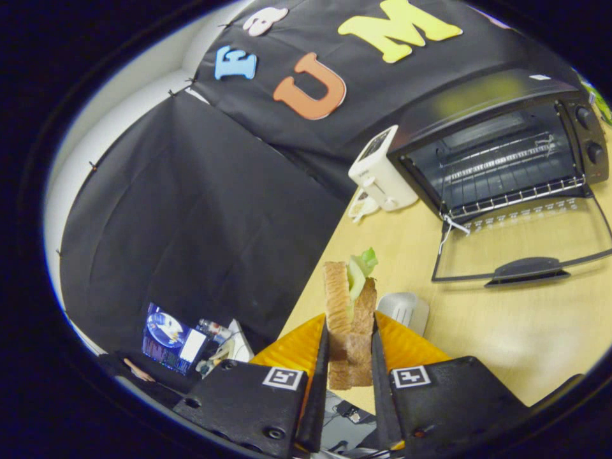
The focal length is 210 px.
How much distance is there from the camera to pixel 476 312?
6.88 inches

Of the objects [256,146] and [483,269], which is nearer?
[483,269]

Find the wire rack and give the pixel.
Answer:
[510, 191]

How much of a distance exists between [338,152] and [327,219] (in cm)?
39.9

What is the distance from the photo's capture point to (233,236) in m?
0.97

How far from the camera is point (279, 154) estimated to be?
100.6 cm

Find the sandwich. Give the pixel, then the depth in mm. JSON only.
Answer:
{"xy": [350, 319], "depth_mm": 111}

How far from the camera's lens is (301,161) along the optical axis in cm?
98.5

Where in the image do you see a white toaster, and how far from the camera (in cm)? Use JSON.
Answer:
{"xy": [381, 169], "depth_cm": 39.2}

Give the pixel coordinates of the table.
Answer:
[542,331]

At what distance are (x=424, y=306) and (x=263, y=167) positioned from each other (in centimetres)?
97.2

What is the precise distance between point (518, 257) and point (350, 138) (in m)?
0.74

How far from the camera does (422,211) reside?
0.40 meters

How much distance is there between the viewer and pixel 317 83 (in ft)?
1.98

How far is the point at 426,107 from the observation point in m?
0.29

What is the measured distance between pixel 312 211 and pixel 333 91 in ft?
2.15

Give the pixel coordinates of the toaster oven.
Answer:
[498, 150]

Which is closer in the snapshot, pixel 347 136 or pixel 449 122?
pixel 449 122

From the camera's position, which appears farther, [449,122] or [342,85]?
[342,85]

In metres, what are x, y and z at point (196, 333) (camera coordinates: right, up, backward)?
(-0.570, -0.549, -0.784)

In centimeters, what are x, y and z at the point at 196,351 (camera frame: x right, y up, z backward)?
(-58.7, -65.0, -73.8)

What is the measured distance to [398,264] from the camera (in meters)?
0.36
